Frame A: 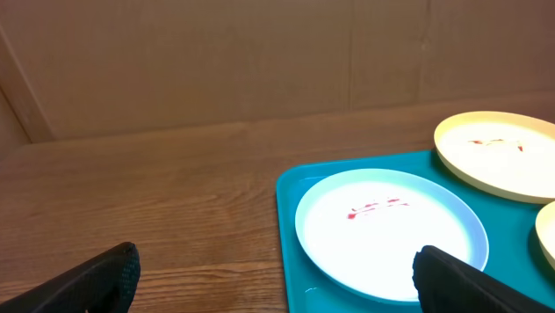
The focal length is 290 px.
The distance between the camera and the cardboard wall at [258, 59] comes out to 22.2 inches.
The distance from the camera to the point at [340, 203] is 13.7 inches.
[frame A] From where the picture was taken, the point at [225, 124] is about 24.1 inches away.
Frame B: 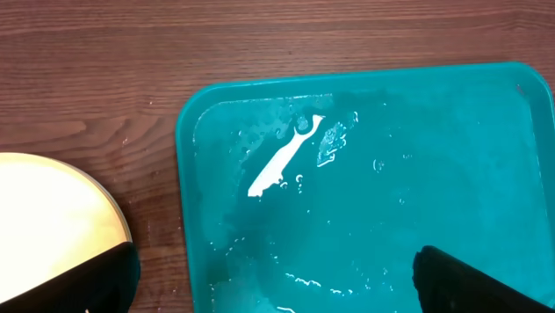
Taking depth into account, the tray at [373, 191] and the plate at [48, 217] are 12.1 inches apart.
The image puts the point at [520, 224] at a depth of 12.6 inches.
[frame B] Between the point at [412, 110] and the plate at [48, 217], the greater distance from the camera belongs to the point at [412, 110].
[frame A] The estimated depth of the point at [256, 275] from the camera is 11.1 inches.
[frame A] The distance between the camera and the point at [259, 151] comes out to 19.6 inches.
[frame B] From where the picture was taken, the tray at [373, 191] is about 11.7 inches away.
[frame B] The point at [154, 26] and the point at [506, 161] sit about 16.1 inches from each other.
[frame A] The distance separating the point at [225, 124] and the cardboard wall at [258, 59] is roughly 6.0 inches.
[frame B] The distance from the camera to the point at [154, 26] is 10.9 inches.
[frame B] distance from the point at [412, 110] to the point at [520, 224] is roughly 7.2 inches
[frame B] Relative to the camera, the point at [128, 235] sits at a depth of 9.7 inches.
